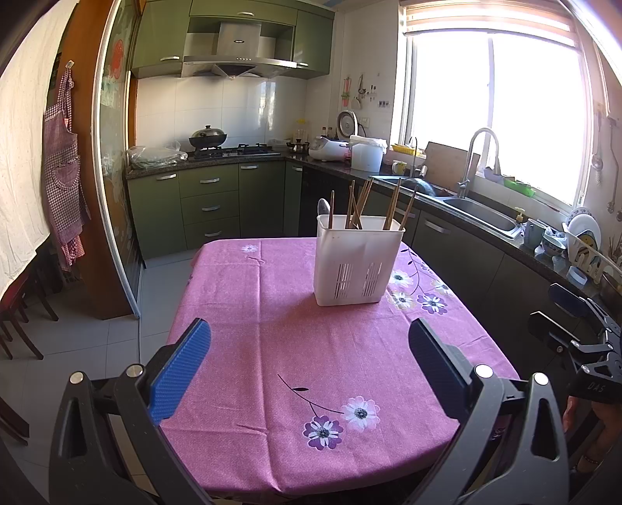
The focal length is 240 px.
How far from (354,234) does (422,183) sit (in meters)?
0.993

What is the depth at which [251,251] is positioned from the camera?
0.597m

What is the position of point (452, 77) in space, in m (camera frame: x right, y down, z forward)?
(0.977, -1.205, 1.066)

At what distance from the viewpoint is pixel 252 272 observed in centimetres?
51.3

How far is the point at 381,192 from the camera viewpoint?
1.085m

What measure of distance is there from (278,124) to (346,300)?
90.20 inches

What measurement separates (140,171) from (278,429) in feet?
5.892

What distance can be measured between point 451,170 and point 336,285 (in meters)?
1.258

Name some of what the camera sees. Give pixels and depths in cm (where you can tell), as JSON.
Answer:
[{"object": "pink flowered tablecloth", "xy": [296, 350], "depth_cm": 34.3}, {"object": "spoon", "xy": [324, 206]}, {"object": "white slotted utensil holder", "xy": [356, 264], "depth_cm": 39.3}]

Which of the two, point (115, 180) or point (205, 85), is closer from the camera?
point (115, 180)

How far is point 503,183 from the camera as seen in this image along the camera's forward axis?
0.955m

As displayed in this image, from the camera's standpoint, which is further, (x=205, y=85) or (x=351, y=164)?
(x=205, y=85)

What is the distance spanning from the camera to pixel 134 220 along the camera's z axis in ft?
4.668

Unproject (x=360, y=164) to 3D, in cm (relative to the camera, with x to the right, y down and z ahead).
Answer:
(32.4, -57.0, 141.3)

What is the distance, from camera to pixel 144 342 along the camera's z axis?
104.8 cm

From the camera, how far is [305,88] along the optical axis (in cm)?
212.0

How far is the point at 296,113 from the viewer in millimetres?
2221

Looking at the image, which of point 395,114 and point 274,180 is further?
point 274,180
